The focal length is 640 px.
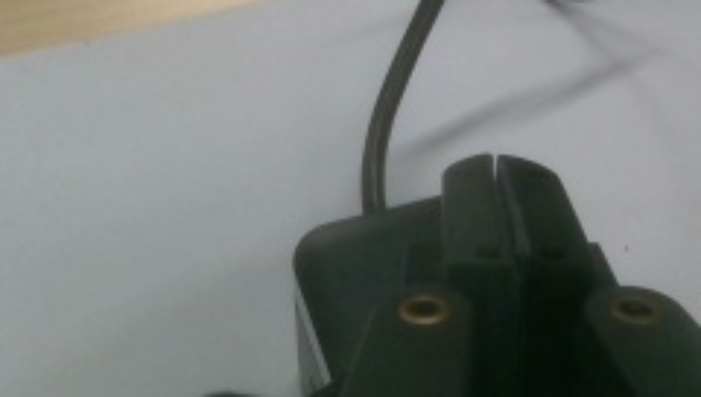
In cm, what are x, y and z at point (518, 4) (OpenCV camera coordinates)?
(8.2, -9.4, 29.6)

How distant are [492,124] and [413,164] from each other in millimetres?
39

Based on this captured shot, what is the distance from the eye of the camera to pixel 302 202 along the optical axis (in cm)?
21.5

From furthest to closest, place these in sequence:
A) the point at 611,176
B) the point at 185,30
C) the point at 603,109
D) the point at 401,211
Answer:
the point at 185,30 > the point at 603,109 > the point at 611,176 > the point at 401,211

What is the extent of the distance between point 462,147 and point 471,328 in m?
0.167

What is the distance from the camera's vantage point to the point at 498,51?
0.891ft

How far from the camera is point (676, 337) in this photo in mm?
65

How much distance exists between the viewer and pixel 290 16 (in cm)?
28.1

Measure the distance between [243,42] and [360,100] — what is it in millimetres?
58

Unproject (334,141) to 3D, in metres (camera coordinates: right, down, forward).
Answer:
(-0.005, -0.021, 0.233)

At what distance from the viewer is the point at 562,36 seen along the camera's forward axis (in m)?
0.281

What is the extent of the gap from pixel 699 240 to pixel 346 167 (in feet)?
0.415

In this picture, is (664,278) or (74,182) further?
(74,182)

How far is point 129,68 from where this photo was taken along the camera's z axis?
0.255 metres

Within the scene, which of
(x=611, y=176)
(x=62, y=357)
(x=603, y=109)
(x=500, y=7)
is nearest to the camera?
(x=62, y=357)

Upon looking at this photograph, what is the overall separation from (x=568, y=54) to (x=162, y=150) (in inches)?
6.87

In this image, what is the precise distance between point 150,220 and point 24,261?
0.117 ft

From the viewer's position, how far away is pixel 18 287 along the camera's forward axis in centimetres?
19.4

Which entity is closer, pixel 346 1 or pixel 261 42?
pixel 261 42

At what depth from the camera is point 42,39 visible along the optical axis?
298 mm

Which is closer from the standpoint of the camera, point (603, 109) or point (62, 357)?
point (62, 357)

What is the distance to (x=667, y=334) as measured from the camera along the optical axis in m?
0.065

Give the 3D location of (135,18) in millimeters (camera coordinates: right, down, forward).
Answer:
(-100, -85, 310)
